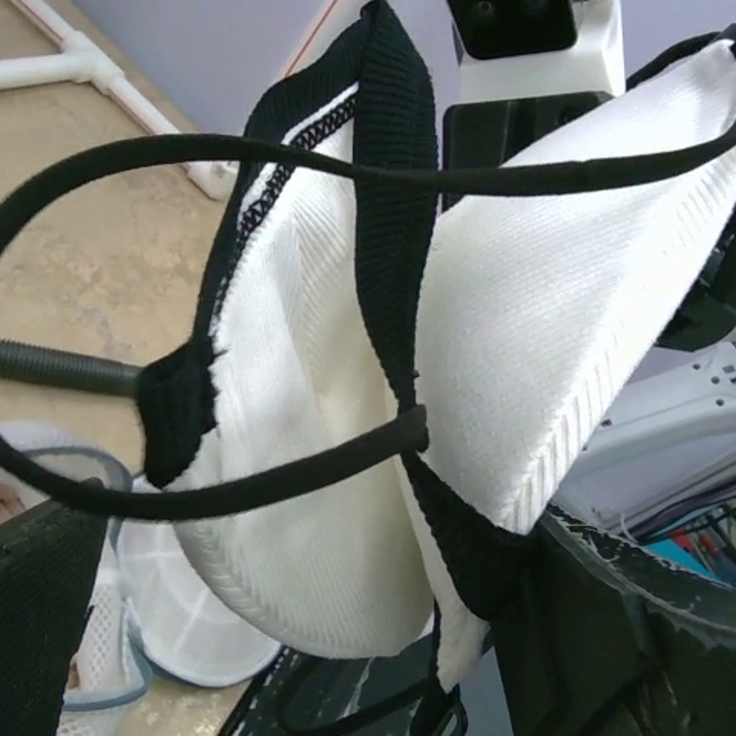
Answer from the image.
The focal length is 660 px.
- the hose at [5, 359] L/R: left
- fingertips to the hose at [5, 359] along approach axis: 227 millimetres
